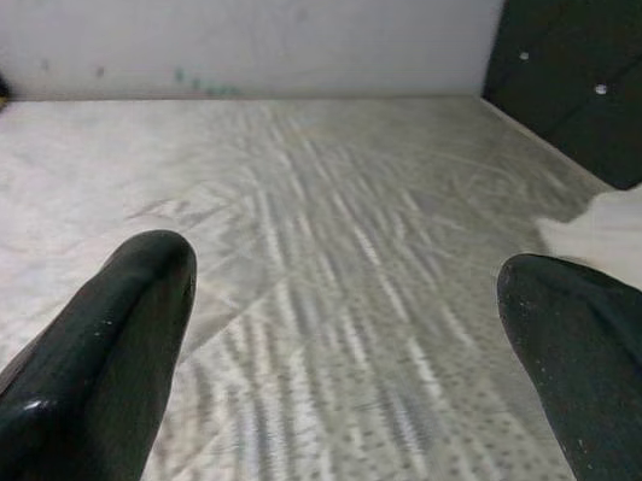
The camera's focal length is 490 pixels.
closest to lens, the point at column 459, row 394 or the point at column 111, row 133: the point at column 459, row 394
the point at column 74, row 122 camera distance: 1086 mm
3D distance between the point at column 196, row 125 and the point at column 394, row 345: 735 mm
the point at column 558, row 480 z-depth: 490 mm
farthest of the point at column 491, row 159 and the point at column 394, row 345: the point at column 491, row 159
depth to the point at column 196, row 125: 1112 mm
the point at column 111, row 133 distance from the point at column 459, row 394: 883 mm
